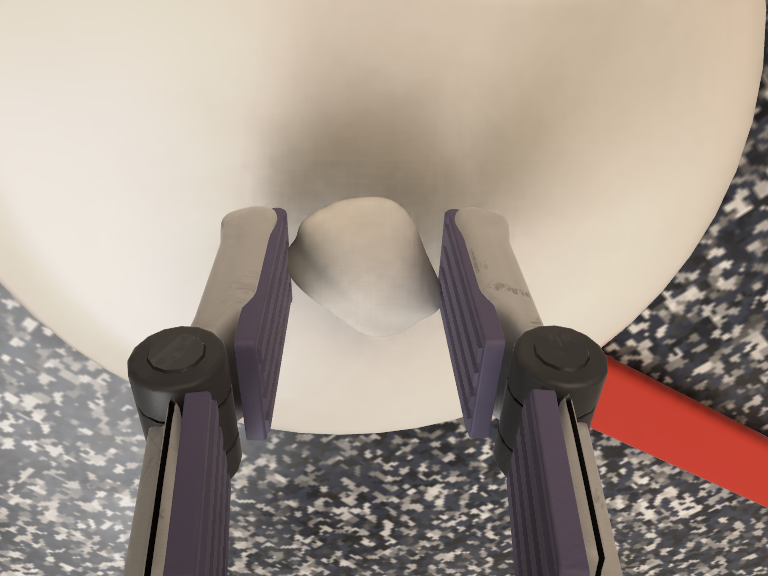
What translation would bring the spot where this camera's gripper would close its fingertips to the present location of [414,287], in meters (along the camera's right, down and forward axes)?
(0.010, -0.001, 0.009)

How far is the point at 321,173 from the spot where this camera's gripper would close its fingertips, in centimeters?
3.5

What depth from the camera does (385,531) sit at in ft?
0.882

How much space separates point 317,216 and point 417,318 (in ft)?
0.112

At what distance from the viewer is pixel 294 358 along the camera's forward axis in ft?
0.619

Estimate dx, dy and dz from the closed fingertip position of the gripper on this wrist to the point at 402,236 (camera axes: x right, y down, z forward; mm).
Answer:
(8, -12, 5)

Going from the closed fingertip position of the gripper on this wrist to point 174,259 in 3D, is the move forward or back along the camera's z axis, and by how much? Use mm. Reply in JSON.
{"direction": "forward", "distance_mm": 31}

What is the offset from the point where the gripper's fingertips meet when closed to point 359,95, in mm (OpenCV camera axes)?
(-2, -43, 7)

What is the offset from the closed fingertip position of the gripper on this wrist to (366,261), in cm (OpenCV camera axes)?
(0.0, -0.7, 0.3)

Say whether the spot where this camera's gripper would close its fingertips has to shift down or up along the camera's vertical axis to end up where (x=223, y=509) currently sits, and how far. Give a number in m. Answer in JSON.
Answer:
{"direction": "down", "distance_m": 0.031}

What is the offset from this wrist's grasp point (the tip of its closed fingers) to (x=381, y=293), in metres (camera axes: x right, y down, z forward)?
(0.003, 0.000, 0.008)

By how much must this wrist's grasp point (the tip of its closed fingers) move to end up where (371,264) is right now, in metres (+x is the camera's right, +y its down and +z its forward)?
(0.001, -0.006, 0.004)

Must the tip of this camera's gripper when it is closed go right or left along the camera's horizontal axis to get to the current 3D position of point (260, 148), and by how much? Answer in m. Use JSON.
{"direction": "left", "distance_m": 0.025}

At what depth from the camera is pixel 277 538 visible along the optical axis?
0.883 feet

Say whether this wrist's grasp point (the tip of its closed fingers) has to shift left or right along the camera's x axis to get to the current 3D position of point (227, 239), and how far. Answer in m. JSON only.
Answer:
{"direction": "left", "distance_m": 0.027}

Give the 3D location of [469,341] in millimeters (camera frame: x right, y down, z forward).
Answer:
(15, 10, 118)

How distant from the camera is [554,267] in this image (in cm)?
17.3

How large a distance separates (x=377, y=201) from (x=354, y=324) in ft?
0.097

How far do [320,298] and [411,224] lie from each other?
26 millimetres

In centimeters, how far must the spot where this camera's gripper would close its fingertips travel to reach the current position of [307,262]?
1.5
